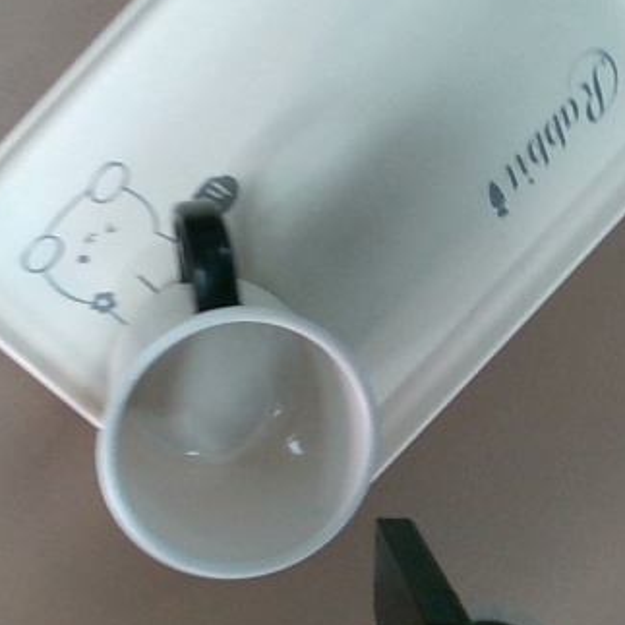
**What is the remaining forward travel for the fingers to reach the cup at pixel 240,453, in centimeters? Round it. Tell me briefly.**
Around 17 centimeters forward.

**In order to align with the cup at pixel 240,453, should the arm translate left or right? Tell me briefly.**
Right, I think.

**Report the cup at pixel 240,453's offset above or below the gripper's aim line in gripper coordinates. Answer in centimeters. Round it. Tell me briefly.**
It's 4 centimeters down.

